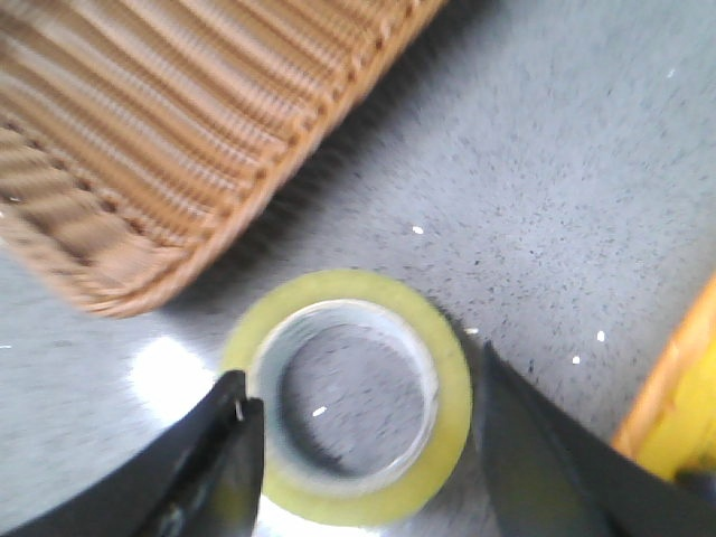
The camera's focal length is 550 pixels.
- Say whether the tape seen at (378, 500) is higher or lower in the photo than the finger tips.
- Lower.
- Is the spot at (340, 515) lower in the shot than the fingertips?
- Yes.
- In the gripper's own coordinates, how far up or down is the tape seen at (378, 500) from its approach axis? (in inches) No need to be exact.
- 4 inches down.
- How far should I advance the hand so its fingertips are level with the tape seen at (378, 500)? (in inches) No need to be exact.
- About 3 inches.
